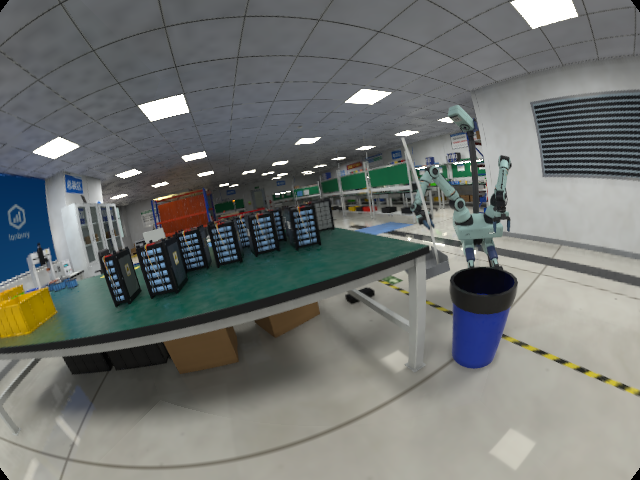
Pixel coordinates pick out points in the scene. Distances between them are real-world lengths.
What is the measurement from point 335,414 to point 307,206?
1.192 m

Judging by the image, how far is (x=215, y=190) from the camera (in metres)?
15.603

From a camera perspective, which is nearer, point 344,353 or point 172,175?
point 344,353

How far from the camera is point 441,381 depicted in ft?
3.441

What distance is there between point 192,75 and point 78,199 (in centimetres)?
372.1

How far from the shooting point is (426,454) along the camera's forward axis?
2.113 ft

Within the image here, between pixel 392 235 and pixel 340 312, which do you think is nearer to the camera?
pixel 340 312

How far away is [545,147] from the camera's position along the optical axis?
2119 millimetres

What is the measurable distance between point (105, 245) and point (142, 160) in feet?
6.496

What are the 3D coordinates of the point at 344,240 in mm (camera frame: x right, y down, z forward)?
(153, 3, 1474)

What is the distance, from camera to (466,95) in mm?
3225

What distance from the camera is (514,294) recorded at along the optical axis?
892 millimetres

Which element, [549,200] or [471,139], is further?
[549,200]

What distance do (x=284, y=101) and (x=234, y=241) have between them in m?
2.853

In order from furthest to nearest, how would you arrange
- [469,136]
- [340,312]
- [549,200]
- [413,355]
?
1. [549,200]
2. [340,312]
3. [469,136]
4. [413,355]

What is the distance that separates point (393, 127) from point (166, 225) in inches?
328.81

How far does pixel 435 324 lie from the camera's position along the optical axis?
1.598 m

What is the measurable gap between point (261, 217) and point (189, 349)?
1089 mm

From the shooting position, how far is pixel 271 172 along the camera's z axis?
1233.3 cm

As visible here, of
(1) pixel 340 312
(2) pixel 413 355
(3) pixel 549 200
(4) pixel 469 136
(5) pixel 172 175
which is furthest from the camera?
(5) pixel 172 175

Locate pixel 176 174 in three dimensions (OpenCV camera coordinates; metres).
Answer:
(-4.686, -2.139, 6.554)

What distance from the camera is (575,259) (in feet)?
5.605

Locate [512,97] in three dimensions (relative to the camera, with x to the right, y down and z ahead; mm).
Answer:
(2994, -2217, 2332)
